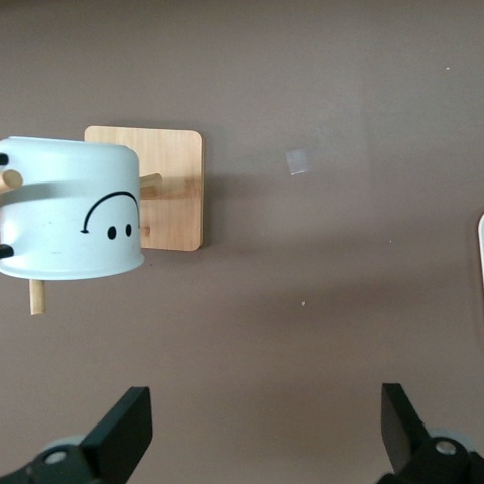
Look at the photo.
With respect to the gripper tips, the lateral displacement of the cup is 122 millimeters to the left.
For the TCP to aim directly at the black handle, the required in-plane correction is 161 millimeters to the left and 53 millimeters up.
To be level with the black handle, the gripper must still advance 69 millimeters.
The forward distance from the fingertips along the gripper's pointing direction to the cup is 72 millimeters.
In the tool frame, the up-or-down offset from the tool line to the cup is 69 millimeters up.
